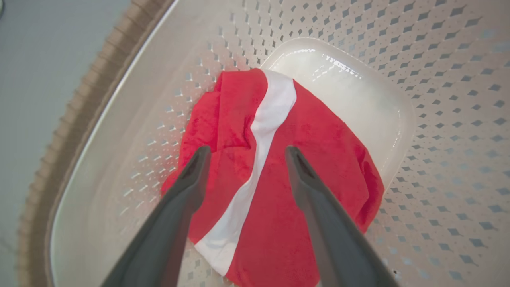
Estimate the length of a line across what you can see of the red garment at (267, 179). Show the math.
True size ≈ 17.5 cm
Endpoints: (200, 252), (331, 111)
Size in pixels = √((331 - 200)² + (252 - 111)²) = 192 px
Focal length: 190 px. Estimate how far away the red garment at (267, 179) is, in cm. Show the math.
Depth = focal length · true size / size in pixels = 190 · 17.5 / 192 = 17.3 cm
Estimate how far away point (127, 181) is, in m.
0.144
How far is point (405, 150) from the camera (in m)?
0.193
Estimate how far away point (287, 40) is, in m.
0.211
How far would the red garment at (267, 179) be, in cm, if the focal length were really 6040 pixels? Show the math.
Depth = focal length · true size / size in pixels = 6040 · 17.5 / 192 = 550.5 cm
